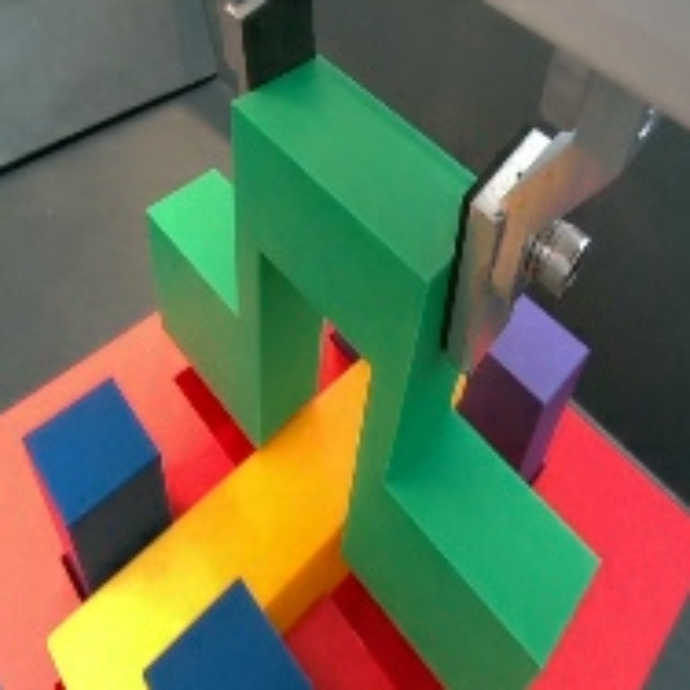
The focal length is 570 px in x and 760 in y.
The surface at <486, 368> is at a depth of 209 mm.
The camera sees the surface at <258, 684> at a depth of 138 mm.
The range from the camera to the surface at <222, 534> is 189 mm.
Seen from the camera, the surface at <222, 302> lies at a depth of 174 mm.
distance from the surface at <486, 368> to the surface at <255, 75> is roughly 117 mm
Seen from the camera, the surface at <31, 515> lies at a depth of 216 mm.
